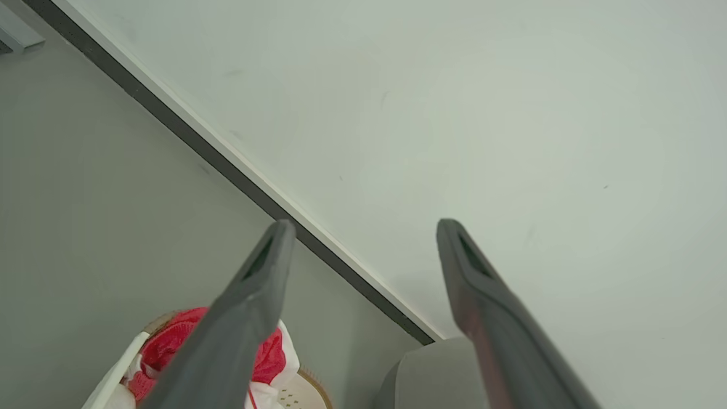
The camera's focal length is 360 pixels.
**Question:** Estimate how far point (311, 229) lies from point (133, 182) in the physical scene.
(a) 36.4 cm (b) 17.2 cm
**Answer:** (a) 36.4 cm

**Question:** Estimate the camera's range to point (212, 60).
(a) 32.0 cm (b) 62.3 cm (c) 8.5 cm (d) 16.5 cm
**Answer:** (b) 62.3 cm

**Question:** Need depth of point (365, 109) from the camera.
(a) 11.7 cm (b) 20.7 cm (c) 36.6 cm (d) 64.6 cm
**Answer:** (d) 64.6 cm

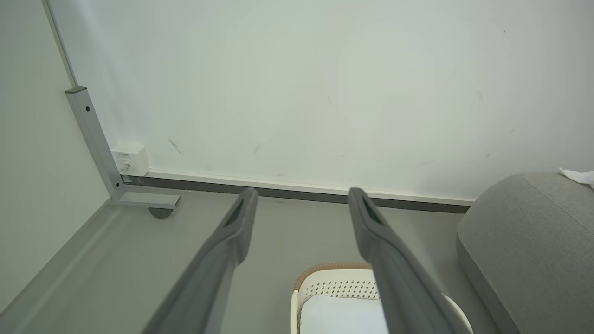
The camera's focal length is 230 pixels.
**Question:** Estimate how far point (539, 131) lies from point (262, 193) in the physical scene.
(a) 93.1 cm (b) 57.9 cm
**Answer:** (a) 93.1 cm

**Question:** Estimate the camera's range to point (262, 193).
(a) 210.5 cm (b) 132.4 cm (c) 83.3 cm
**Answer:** (c) 83.3 cm

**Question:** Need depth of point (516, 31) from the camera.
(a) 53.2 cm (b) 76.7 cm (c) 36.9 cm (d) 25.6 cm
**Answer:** (a) 53.2 cm

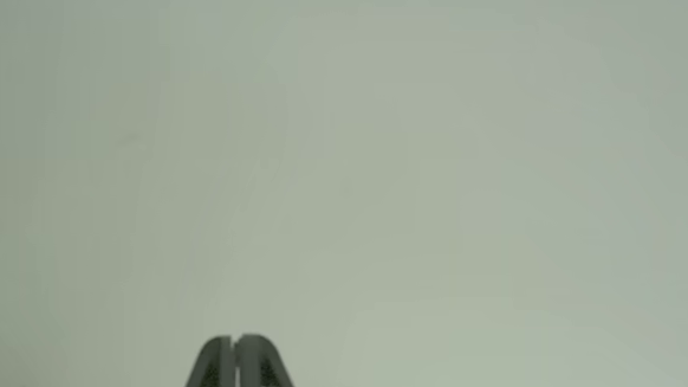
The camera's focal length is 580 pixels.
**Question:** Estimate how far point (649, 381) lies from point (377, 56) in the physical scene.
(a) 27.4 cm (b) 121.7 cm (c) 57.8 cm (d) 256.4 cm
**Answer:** (c) 57.8 cm

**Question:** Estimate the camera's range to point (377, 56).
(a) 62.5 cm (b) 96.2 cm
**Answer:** (a) 62.5 cm

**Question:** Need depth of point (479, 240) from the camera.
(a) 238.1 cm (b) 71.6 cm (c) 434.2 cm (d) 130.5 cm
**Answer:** (b) 71.6 cm

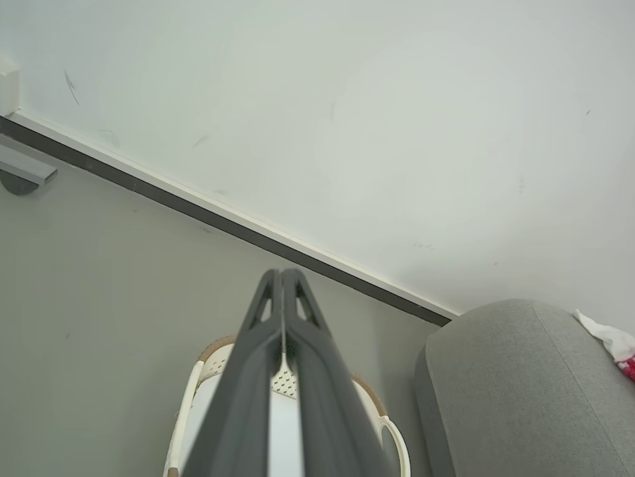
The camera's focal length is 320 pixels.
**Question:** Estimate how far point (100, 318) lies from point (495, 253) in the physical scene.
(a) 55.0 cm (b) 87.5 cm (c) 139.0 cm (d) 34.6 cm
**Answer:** (b) 87.5 cm

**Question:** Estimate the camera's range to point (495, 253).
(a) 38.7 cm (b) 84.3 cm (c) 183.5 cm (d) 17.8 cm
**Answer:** (b) 84.3 cm

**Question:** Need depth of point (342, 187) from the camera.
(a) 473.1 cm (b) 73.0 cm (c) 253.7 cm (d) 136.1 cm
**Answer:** (b) 73.0 cm

